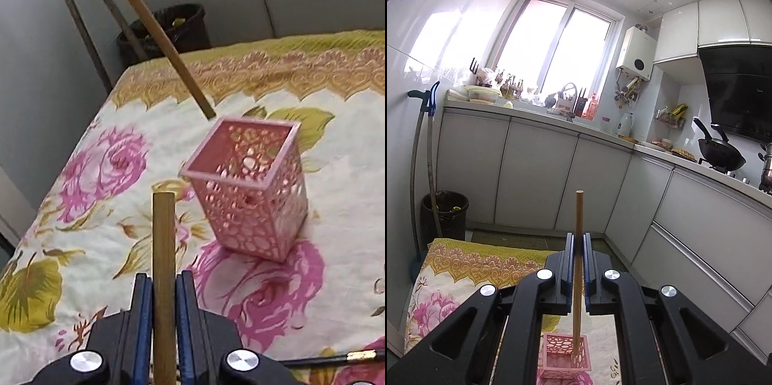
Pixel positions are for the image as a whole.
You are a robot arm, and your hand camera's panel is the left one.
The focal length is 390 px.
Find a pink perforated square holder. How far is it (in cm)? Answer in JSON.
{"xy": [248, 187], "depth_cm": 26.9}
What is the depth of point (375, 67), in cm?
46.8
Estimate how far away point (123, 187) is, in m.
0.49
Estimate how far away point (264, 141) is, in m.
0.33
